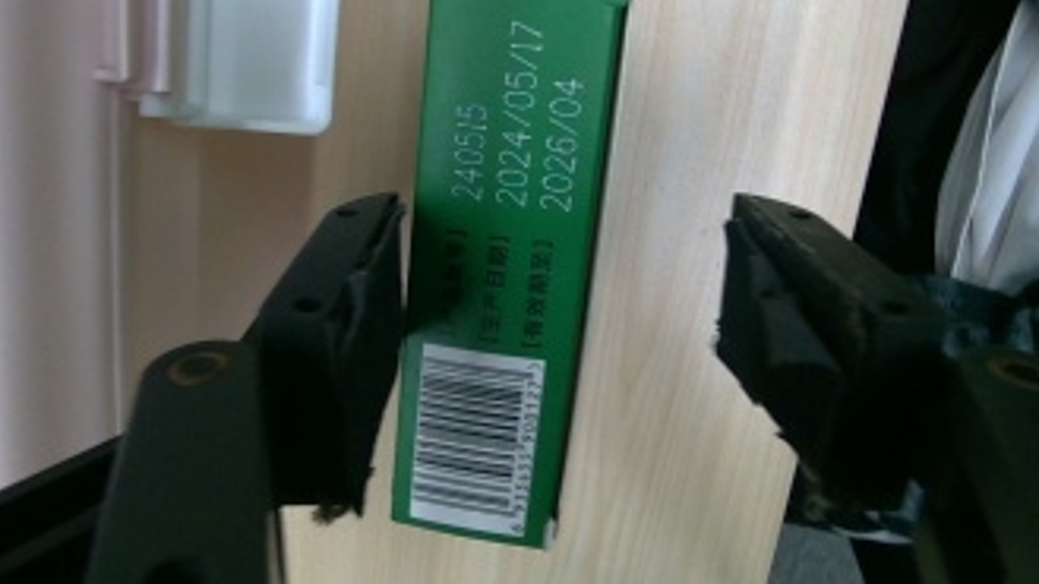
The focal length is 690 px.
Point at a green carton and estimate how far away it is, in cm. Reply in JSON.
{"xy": [525, 4], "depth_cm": 7.8}
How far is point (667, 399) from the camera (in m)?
0.252
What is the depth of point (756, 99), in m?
0.227
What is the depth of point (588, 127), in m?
0.079
